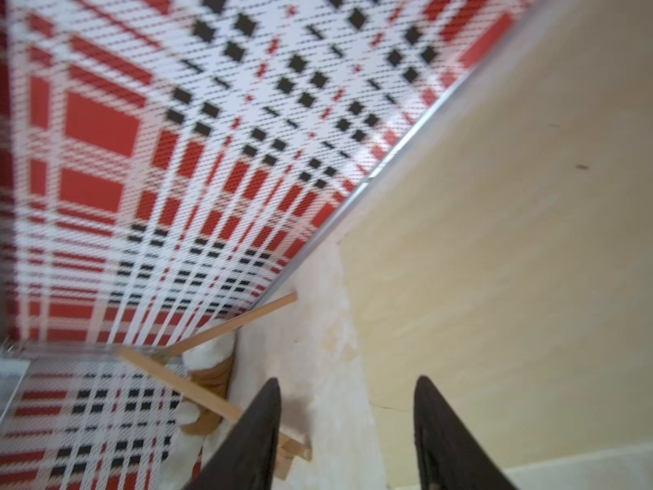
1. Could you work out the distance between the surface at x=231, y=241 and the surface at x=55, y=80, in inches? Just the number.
12.7
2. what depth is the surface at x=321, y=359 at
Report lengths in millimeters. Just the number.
423
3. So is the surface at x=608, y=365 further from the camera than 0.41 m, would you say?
No.
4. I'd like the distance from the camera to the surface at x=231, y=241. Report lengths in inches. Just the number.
22.8
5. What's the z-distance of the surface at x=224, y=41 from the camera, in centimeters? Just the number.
31.8
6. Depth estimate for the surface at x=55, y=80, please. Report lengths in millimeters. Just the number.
318
